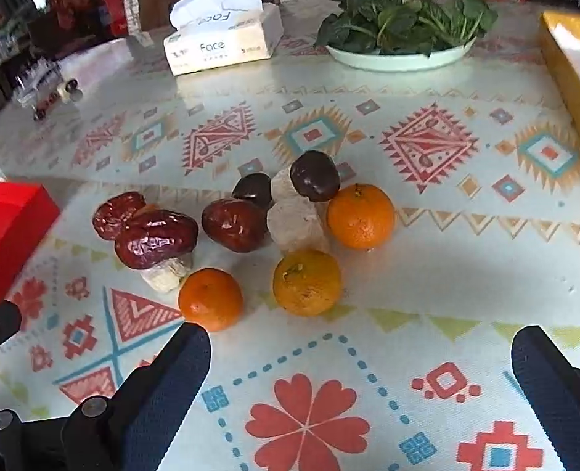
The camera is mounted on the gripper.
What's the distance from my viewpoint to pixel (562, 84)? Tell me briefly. 255 mm from the camera.
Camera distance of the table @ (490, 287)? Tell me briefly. Around 172 mm.
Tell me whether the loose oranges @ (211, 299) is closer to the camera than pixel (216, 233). Yes
